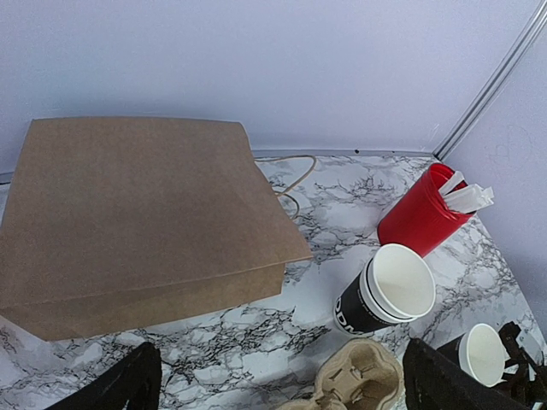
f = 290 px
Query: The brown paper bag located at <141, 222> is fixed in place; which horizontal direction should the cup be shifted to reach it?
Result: left
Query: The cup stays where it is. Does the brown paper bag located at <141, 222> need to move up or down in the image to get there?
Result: down
